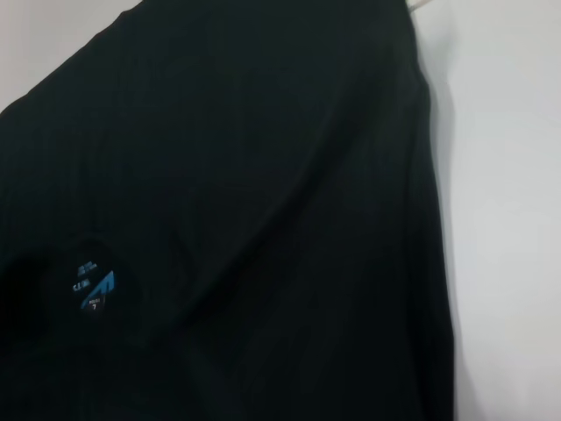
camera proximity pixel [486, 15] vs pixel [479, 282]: pixel [479, 282]
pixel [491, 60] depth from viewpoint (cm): 32.8
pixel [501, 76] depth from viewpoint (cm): 32.0
